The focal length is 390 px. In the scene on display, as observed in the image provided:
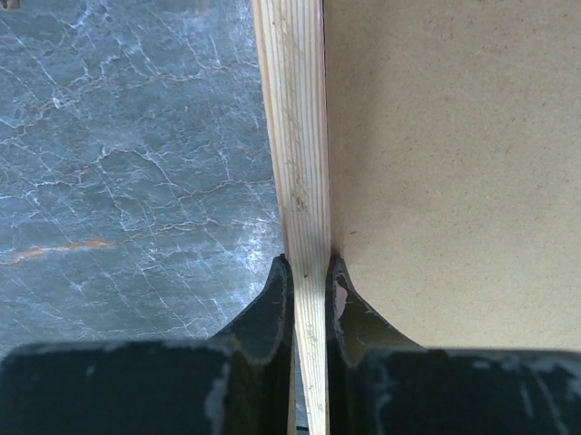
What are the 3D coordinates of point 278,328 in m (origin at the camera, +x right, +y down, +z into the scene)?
(-0.002, 0.024, 0.083)

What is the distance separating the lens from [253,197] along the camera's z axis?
0.483 ft

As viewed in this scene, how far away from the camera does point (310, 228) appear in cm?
12.8

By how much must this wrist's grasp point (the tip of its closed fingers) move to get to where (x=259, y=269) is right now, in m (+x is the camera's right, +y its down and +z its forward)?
(-0.022, 0.004, 0.024)

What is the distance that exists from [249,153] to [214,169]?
15 millimetres

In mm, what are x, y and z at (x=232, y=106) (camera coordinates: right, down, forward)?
(-18, -35, 125)

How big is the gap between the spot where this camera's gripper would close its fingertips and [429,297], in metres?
0.061

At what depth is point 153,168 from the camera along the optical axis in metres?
0.144

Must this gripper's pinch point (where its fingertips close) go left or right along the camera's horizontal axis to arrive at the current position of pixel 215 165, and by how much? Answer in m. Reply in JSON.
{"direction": "left", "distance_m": 0.035}

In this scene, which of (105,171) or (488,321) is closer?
(105,171)

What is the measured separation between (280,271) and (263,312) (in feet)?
0.106

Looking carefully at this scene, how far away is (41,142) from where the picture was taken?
144 millimetres

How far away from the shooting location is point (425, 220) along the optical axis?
14.4 centimetres

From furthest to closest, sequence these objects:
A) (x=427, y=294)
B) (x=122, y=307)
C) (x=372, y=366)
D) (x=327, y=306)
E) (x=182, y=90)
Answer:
(x=122, y=307)
(x=427, y=294)
(x=182, y=90)
(x=327, y=306)
(x=372, y=366)

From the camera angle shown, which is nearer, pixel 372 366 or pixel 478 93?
pixel 372 366

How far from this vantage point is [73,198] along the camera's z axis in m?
0.159

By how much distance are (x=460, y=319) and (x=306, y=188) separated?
11.0 centimetres

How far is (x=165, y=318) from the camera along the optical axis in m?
0.206

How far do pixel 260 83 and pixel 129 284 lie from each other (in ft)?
0.398

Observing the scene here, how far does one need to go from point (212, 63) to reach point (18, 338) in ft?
0.702

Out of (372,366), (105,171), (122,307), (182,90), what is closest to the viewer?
(372,366)

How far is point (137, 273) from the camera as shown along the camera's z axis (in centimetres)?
18.4

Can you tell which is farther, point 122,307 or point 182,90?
point 122,307

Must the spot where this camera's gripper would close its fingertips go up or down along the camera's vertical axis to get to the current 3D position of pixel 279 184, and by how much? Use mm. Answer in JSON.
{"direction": "up", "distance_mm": 29}

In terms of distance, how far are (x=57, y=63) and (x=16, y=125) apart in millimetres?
32

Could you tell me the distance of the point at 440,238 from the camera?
149mm

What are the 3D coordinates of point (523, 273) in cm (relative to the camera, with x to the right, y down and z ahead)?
(9.6, 2.3, 15.4)
